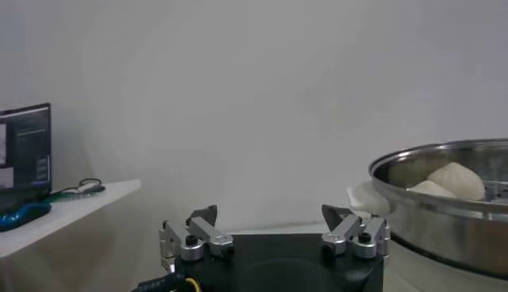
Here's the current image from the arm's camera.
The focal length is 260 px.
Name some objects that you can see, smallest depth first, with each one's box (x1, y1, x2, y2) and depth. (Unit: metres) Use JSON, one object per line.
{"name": "metal steamer pot", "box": [369, 139, 508, 279], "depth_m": 0.243}
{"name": "white steamed bun", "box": [409, 180, 457, 198], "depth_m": 0.357}
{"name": "white steamed bun", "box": [428, 163, 485, 200], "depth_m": 0.390}
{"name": "black laptop", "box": [0, 103, 52, 215], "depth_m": 0.717}

